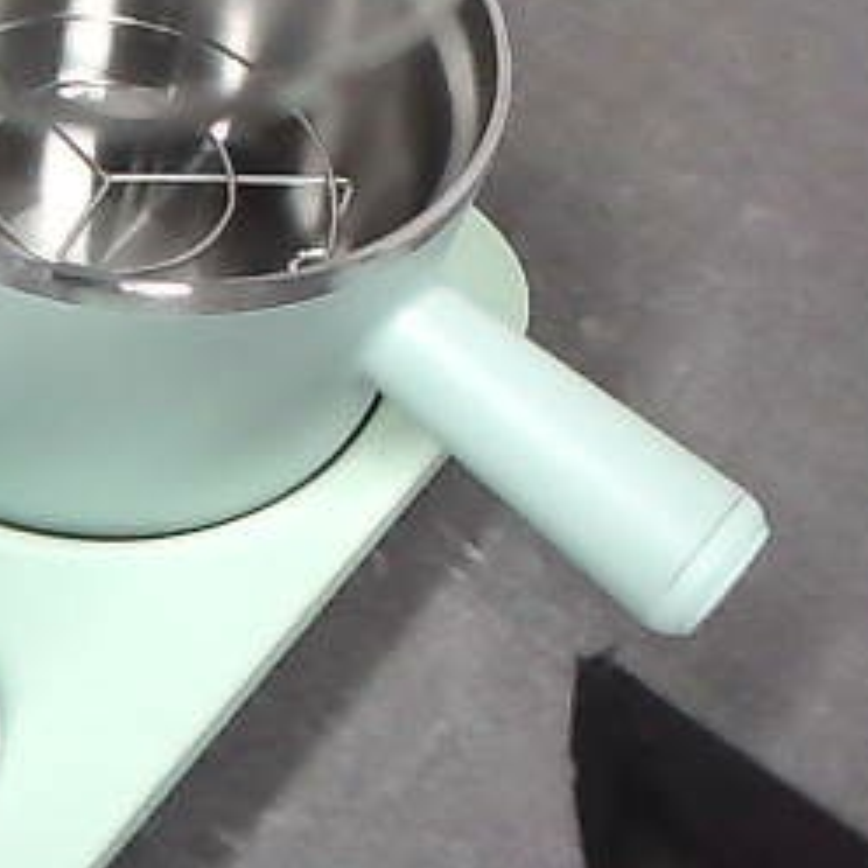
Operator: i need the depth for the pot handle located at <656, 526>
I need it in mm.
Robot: About 291 millimeters.
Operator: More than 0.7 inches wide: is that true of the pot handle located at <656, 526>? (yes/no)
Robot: Yes
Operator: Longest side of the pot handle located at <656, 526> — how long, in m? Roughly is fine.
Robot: Around 0.08 meters, longest side.
